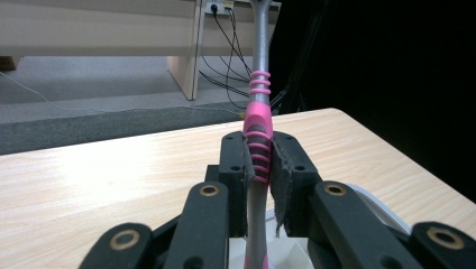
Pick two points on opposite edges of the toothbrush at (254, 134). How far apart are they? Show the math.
Real size ≈ 1.2 cm
Endpoints: (245, 134), (272, 134)
Size in the image = 272 - 245 = 27 px
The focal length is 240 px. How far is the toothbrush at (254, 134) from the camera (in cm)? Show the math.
Depth = focal length × real size / size in the image = 240 × 1.2 / 27 = 10.7 cm
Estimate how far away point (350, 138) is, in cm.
49.2
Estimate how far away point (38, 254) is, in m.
0.220
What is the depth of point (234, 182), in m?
0.076
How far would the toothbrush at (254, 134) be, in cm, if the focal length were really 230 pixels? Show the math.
Depth = focal length × real size / size in the image = 230 × 1.2 / 27 = 10.2 cm
